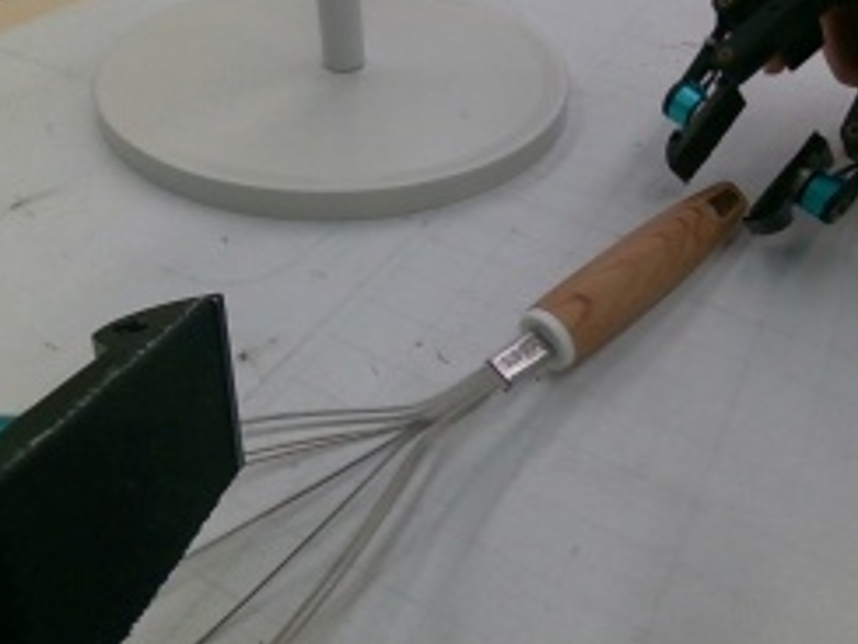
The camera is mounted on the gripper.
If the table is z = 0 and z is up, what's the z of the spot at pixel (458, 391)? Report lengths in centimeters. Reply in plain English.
Relative to the table, the height of the spot at pixel (458, 391) is 0.0 cm.
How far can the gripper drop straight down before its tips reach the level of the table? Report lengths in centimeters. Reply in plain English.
The tool tip's height over the table is 9.5 cm.
